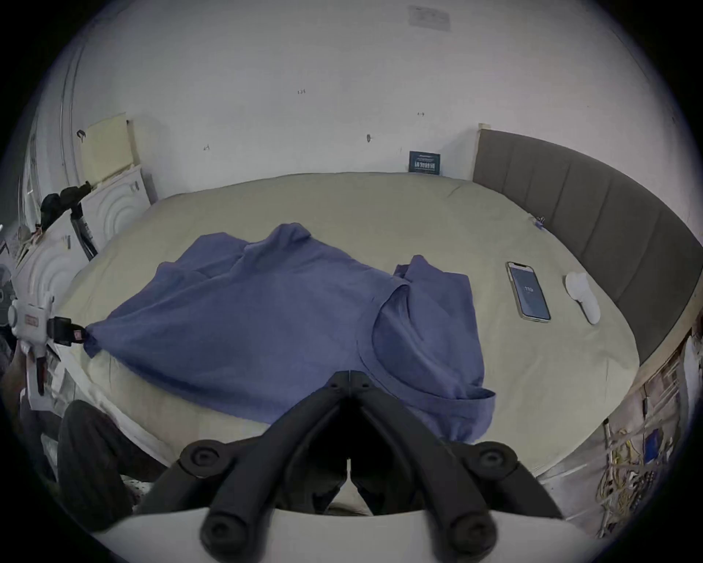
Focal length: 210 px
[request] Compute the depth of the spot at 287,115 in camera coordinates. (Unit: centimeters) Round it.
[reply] 82 cm
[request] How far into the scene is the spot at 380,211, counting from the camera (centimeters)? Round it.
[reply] 53 cm
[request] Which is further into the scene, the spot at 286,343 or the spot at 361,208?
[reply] the spot at 361,208
